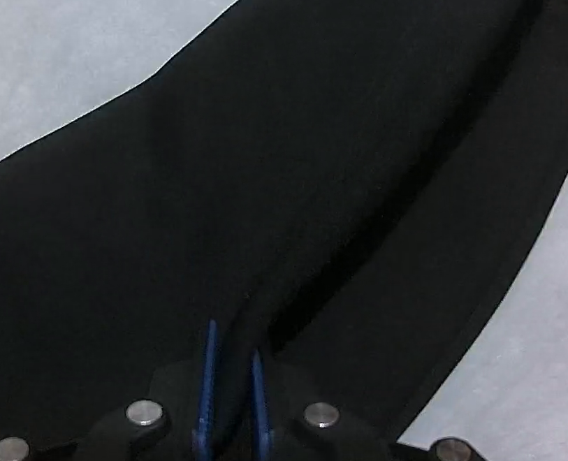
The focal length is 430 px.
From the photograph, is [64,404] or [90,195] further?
[90,195]

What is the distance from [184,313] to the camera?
14.8 centimetres

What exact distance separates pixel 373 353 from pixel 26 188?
16.6cm

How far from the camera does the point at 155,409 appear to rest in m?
0.073

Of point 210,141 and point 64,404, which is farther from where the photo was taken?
point 210,141

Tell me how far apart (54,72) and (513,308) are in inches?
11.67

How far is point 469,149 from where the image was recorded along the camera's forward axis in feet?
0.537

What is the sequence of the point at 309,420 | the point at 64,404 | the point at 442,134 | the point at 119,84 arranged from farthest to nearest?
the point at 119,84
the point at 442,134
the point at 64,404
the point at 309,420

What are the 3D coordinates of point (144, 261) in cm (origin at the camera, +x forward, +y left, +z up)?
(15.7, 5.3, -1.2)

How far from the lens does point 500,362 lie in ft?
0.514

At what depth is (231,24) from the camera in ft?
0.653

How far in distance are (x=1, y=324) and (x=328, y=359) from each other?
12.8cm

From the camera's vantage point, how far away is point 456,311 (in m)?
0.147

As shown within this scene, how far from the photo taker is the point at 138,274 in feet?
0.509

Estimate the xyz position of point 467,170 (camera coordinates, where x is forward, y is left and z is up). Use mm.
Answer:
(161, -74, 24)

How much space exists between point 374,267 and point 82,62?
0.225m

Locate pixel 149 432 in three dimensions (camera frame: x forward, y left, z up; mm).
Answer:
(67, 23, -36)

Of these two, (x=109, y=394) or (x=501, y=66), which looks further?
(x=501, y=66)

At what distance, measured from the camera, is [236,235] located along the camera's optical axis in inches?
6.17

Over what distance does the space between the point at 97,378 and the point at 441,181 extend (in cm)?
14.8

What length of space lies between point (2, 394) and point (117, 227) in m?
0.083

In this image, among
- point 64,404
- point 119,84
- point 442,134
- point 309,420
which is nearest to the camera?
point 309,420

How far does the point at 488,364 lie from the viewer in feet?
0.513
